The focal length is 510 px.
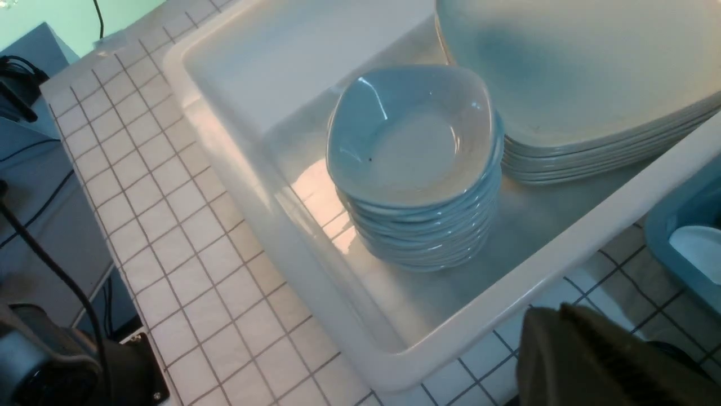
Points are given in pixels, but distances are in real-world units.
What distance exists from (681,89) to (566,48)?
10.5 cm

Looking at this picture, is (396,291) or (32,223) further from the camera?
(32,223)

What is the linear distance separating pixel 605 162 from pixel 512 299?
0.198 m

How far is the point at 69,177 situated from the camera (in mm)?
848

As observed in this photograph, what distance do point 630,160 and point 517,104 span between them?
0.111 metres

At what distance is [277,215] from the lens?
394mm

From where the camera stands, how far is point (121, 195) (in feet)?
2.038

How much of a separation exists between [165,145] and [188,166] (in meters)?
0.052

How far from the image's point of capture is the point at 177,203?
23.48 inches

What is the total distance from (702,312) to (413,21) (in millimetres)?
422

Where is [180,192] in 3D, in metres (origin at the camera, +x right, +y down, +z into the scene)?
(-0.224, -0.024, 0.603)

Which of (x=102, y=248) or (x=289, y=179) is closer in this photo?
(x=289, y=179)

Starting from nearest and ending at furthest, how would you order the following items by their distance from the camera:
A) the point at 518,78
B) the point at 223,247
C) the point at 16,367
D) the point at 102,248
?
the point at 16,367 < the point at 518,78 < the point at 223,247 < the point at 102,248

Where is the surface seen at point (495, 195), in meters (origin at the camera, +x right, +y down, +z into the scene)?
(0.097, -0.013, 0.397)

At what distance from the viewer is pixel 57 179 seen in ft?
2.792

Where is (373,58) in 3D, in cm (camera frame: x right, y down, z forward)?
(0.3, -18.2, 60.4)

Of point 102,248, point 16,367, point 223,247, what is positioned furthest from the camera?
point 102,248

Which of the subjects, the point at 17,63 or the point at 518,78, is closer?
the point at 518,78

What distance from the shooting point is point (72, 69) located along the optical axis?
0.746 metres

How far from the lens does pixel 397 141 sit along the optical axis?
40.8 cm

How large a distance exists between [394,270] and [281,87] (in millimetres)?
242

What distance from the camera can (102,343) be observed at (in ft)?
1.539

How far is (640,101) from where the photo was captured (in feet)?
1.405
